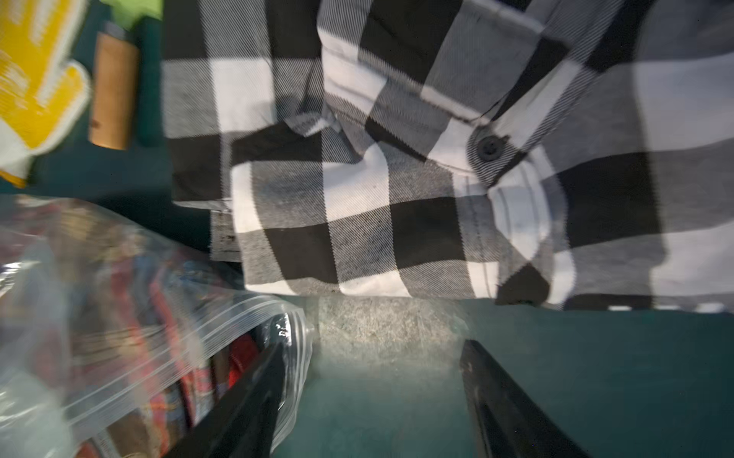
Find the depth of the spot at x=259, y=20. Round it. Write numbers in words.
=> fifteen centimetres
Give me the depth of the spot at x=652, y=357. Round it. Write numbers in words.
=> sixteen centimetres
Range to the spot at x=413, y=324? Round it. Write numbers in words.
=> nineteen centimetres
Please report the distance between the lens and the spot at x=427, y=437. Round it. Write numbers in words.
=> twenty-one centimetres
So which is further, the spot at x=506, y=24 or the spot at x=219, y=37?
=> the spot at x=219, y=37
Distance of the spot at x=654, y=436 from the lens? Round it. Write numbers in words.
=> seventeen centimetres
